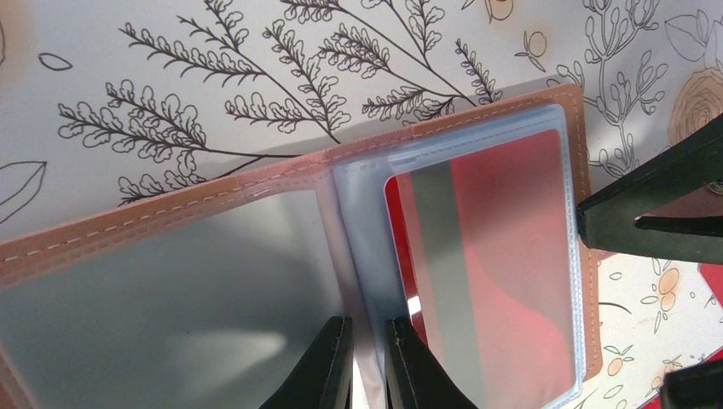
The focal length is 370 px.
distance from camera to the point at [421, 241], in centimetres?
8.9
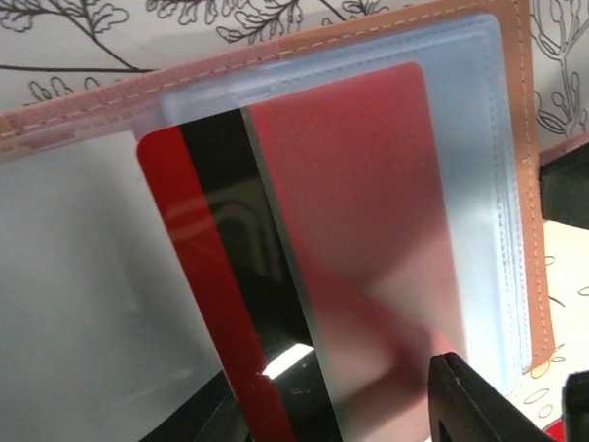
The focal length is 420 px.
distance from camera to the point at [178, 187], in centimetres?
7.1
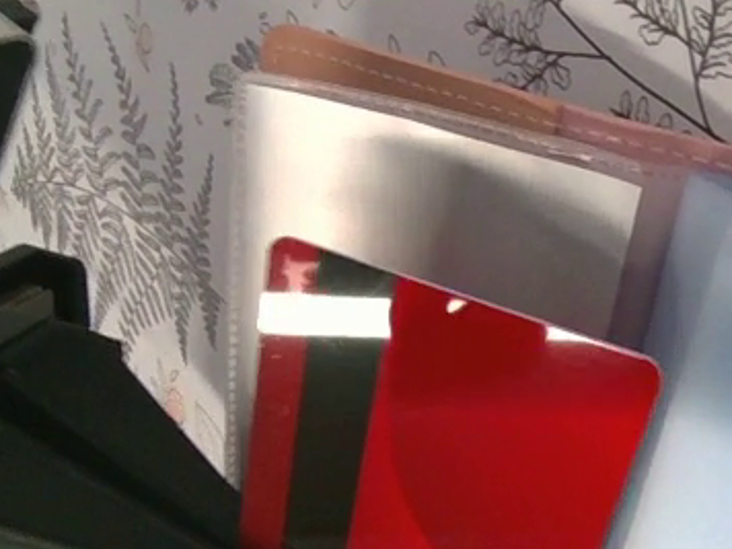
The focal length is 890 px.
distance from camera to the point at [510, 547], in centimetres?
12.5
